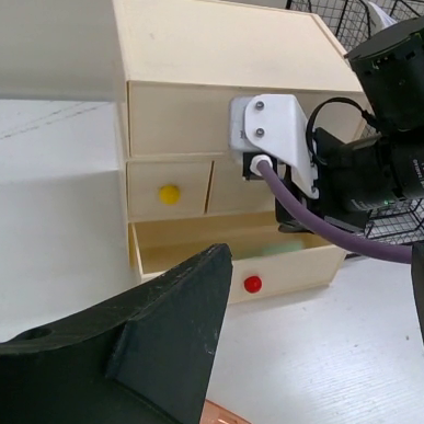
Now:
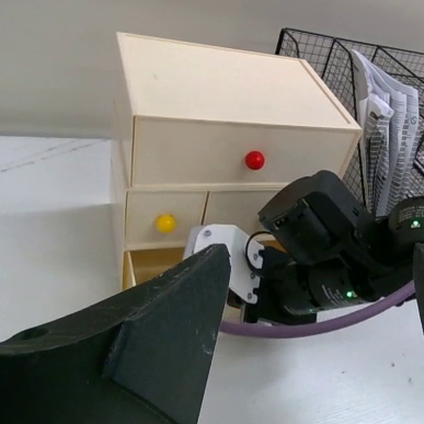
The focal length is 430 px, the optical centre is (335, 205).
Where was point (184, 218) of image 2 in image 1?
[189, 189]
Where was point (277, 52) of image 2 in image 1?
[288, 5]
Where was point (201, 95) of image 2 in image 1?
[201, 56]
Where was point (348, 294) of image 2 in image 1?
moved
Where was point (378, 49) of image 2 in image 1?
[398, 1]
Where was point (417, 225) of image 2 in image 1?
moved
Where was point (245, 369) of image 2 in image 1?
[256, 342]
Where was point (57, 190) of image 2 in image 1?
[62, 156]
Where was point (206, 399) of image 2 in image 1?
[216, 373]
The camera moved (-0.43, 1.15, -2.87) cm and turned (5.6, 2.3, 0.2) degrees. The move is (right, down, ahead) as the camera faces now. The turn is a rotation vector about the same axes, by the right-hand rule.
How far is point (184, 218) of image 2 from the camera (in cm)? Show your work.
In image 1: (189, 189)
Lens distortion: small
Corrected for the turn = (189, 189) rotated by (-5.6, -2.3, -0.2) degrees = (169, 232)
Shift in x = 169 - 184 = -15 px
Pixels from centre = 169 - 335 = -166 px
Depth = (focal length * move right - pixels from centre * move ahead) / shift = (430 * (-0.43) - (-166) * (-2.87)) / (-15) = (-184.9 - 476.42) / (-15) = -661.32 / (-15) = 44.1 cm
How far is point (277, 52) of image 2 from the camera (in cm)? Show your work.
In image 1: (288, 5)
Lens distortion: small
Corrected for the turn = (288, 5) rotated by (-5.6, -2.3, -0.2) degrees = (272, 53)
Shift in x = 272 - 277 = -5 px, too small to triangulate
Estimated depth: about 64.9 cm
